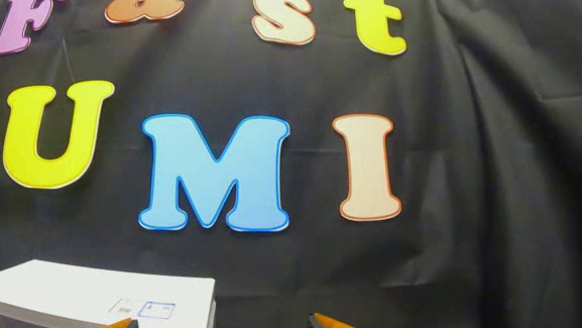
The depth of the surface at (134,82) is 28.1 inches.
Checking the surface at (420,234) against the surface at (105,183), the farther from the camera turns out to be the surface at (420,234).
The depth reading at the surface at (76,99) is 26.1 inches.
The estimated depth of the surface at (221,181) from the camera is 28.2 inches.
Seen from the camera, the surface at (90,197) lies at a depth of 25.1 inches.
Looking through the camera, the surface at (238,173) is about 28.7 inches away.
